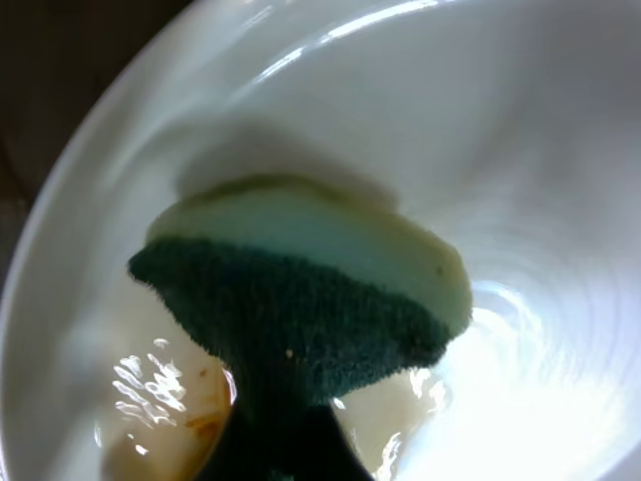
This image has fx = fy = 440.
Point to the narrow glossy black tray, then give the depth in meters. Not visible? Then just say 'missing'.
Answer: missing
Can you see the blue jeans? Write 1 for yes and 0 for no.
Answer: 0
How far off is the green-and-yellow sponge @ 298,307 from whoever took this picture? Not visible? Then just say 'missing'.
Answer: 0.073 metres
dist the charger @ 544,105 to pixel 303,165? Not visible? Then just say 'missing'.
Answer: missing
